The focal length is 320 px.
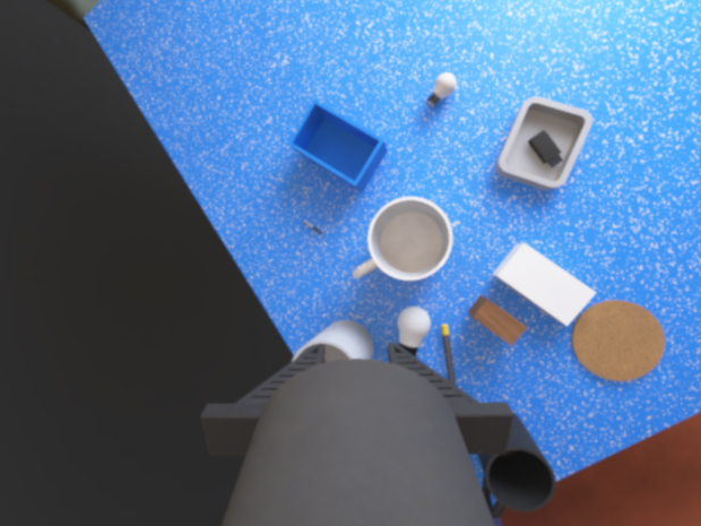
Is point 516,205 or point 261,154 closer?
point 516,205

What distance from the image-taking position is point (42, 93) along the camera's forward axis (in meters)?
1.58

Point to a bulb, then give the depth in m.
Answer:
(413, 328), 0.386 m

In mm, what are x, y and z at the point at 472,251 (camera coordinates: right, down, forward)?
(157, -15, 409)

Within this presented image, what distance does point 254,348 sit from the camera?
1.37m

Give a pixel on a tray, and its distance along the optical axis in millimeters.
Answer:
(338,146), 440 millimeters

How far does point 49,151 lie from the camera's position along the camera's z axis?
1578 mm

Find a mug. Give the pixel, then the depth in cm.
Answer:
(408, 240), 42.2 cm

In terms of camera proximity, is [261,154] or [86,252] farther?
[86,252]

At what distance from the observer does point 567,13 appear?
38.2 cm

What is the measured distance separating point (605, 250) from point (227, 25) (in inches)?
23.71

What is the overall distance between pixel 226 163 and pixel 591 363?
21.93 inches

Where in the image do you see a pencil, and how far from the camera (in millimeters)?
[448, 353], 410 millimeters

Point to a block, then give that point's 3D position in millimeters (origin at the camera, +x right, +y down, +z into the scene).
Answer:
(496, 320), at (169, 67, 365)

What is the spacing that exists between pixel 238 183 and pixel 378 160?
0.702ft

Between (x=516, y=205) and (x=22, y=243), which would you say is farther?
(x=22, y=243)

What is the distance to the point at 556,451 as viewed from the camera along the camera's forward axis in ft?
1.29

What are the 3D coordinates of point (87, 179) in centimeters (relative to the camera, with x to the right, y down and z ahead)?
(-125.7, -40.0, 153.4)

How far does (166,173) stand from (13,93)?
99.5 cm

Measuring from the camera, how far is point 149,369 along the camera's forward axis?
1.48 meters

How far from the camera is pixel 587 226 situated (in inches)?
15.03

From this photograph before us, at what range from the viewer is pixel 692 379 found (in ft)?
1.19
